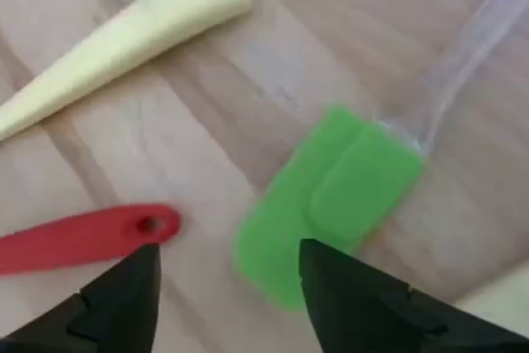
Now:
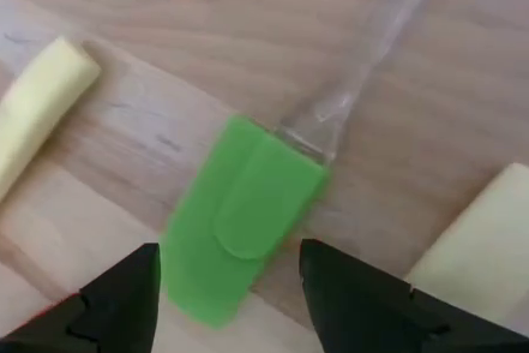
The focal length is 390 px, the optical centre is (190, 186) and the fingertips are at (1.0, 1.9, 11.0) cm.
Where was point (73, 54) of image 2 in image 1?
out of view
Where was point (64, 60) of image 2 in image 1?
out of view
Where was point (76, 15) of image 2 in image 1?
out of view
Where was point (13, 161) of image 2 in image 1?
[117, 63]
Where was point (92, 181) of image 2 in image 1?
[196, 108]
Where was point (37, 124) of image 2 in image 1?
[165, 34]
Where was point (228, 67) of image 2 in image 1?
[370, 49]
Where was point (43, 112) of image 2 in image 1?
[178, 24]
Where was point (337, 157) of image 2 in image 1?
[435, 155]
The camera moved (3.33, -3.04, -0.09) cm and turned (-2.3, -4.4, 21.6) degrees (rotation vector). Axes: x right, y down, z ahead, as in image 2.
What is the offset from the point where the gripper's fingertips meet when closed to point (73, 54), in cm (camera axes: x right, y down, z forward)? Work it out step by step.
Match in image 1: out of view, so can't triangulate
Depth ~ 11.8 cm
Right of the camera = (x - centre x) * depth / focal length = (73 - 190) * 11.8 / 390 = -3.5 cm
Down from the camera = (y - centre y) * depth / focal length = (54 - 186) * 11.8 / 390 = -4.0 cm
From the fingertips = (right, down, depth) - fingertips = (-3.5, -4.0, 11.8) - (1.0, 1.9, 11.0) = (-4.5, -5.9, 0.8) cm
Between the fingers? no
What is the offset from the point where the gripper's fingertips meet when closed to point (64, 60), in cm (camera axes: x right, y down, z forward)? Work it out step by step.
Match in image 1: out of view, so can't triangulate
Depth ~ 11.7 cm
Right of the camera = (x - centre x) * depth / focal length = (64 - 190) * 11.7 / 390 = -3.8 cm
Down from the camera = (y - centre y) * depth / focal length = (60 - 186) * 11.7 / 390 = -3.8 cm
From the fingertips = (right, down, depth) - fingertips = (-3.8, -3.8, 11.7) - (1.0, 1.9, 11.0) = (-4.8, -5.7, 0.7) cm
Between the fingers? no
